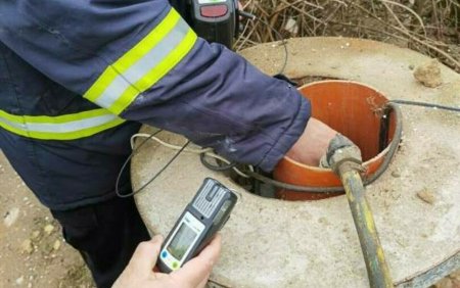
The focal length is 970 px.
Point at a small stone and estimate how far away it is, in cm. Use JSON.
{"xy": [428, 74], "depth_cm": 227.4}
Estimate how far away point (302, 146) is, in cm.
210.1
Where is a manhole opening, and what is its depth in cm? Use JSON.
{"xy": [348, 121], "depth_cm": 237.5}
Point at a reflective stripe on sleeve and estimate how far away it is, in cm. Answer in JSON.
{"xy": [143, 64], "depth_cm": 185.9}
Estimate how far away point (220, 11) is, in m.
2.097
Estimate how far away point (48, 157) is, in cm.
221.3
